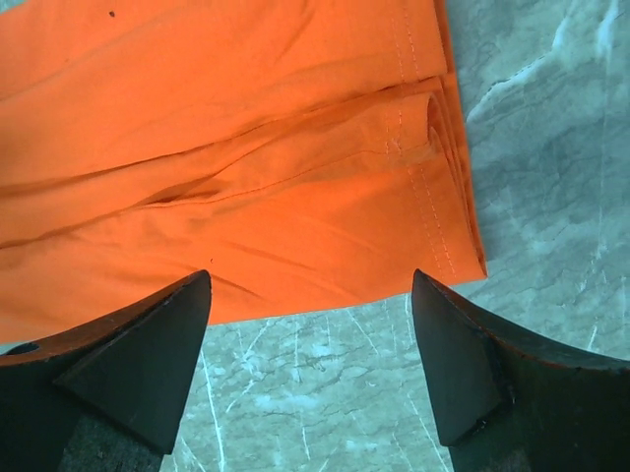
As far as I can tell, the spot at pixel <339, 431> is 10.4 inches from the camera.
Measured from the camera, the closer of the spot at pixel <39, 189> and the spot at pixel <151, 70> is the spot at pixel <151, 70>.
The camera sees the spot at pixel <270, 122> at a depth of 7.8 inches.
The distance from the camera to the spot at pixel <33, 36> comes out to 9.0 inches.
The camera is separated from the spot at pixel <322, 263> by 8.6 inches.
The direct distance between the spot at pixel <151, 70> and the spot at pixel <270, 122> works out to 3.0 inches.
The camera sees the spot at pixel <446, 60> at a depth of 6.6 inches.
